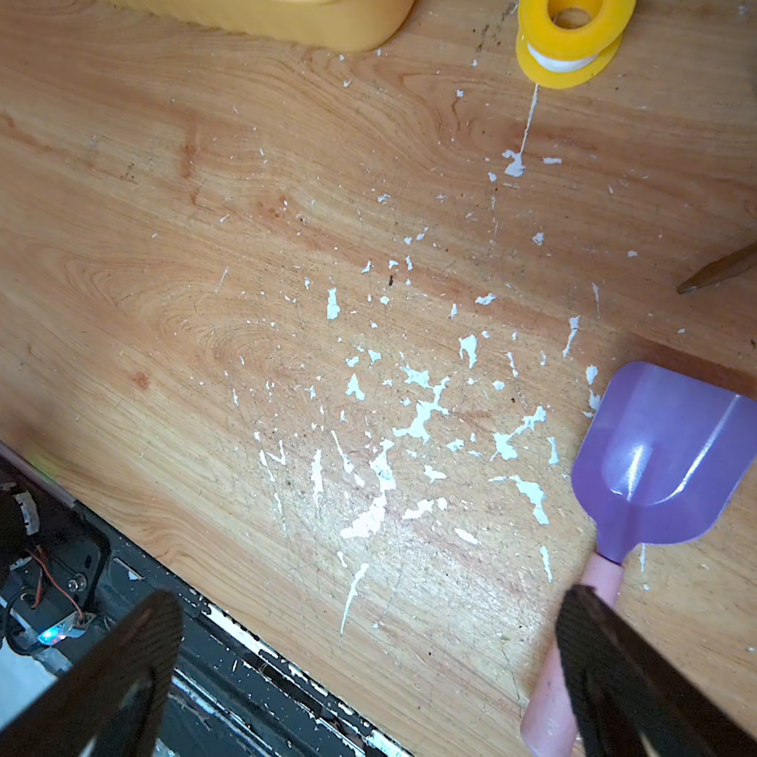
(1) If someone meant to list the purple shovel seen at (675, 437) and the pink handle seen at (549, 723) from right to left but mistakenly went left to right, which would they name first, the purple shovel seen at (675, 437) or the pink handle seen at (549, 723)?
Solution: the pink handle
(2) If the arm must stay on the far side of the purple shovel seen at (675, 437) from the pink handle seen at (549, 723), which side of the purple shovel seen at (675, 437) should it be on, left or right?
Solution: right
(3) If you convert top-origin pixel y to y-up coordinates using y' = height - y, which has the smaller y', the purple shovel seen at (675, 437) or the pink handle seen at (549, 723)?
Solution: the pink handle
